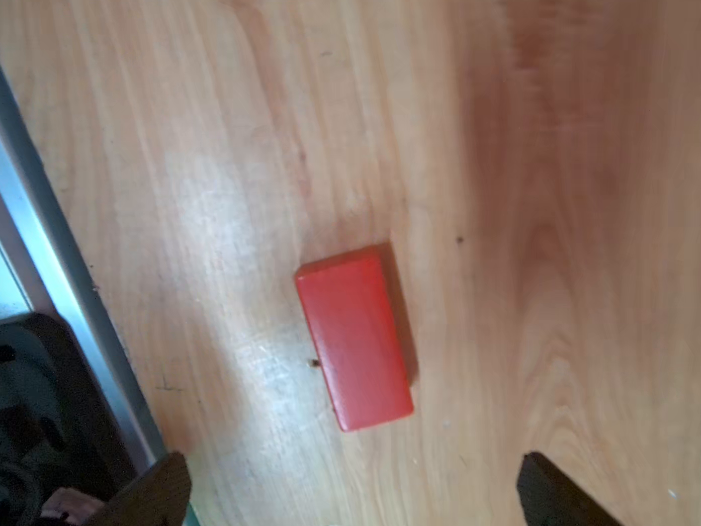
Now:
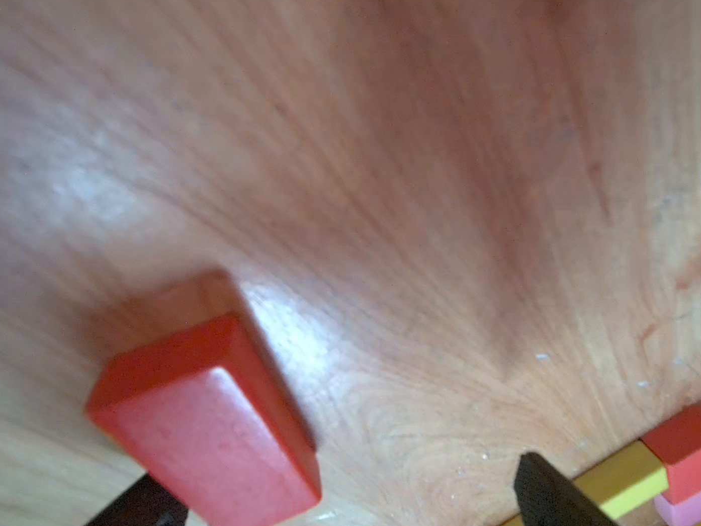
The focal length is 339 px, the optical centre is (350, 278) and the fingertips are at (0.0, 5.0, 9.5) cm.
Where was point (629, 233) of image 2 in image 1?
out of view
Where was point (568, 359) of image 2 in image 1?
[687, 509]
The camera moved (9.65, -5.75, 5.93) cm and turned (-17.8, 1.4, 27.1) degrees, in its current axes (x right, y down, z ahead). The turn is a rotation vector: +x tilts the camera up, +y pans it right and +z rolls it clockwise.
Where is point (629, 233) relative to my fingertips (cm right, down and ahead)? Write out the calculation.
In image 1: out of view, so can't triangulate
Depth ≈ 9.2 cm
Right of the camera = (x − centre x) × depth ÷ focal length = (629 − 350) × 9.2 ÷ 339 = 7.6 cm
Down from the camera = (y − centre y) × depth ÷ focal length = (233 − 278) × 9.2 ÷ 339 = -1.2 cm
From the fingertips = (right, down, depth) − fingertips = (7.6, -1.2, 9.2) − (0.0, 5.0, 9.5) = (7.6, -6.2, -0.3) cm
Would the fingertips close on that exact spot? no
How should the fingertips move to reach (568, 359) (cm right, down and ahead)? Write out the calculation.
In image 1: (687, 509)
Lens distortion: small, but non-square pixels can throw off triangulation
Depth ≈ 11.6 cm
Right of the camera ≈ 7.5 cm
Down from the camera ≈ 2.6 cm
From the fingertips = (right, down, depth) − fingertips = (7.5, 2.6, 11.6) − (0.0, 5.0, 9.5) = (7.5, -2.4, 2.1) cm
Would the fingertips close on that exact spot? no
